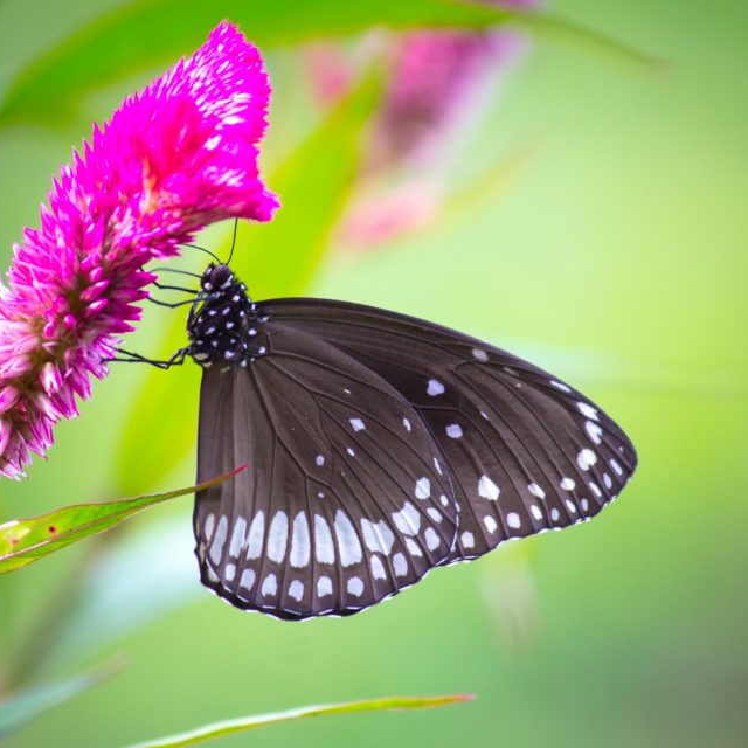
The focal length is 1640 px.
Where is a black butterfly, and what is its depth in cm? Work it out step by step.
Pixel: (374, 450)
Edge pixels: (202, 440), (632, 468)
Size in pixels = sqrt((632 - 202)^2 + (468 - 440)^2) = 431 px
Physical size ≈ 4.8 cm
Depth = focal length * physical size / size in pixels = 1640 * 4.8 / 431 = 18.3 cm
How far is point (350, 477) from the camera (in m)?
0.189
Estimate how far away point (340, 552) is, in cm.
17.9
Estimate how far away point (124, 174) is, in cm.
11.2
